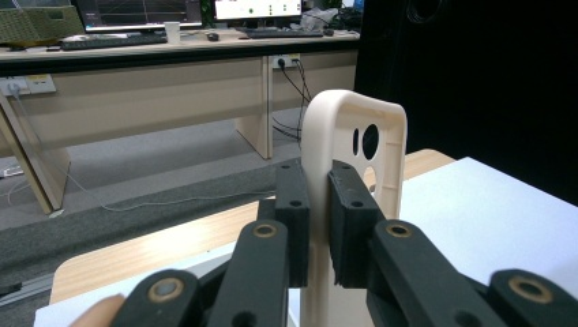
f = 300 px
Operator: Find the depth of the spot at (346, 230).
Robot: 0.08 m.
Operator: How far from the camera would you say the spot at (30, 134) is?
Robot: 1.35 m.
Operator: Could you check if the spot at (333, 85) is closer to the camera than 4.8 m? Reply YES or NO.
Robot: YES.
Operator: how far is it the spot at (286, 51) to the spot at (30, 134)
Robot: 1.23 m.
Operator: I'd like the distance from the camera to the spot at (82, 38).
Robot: 1.47 m.
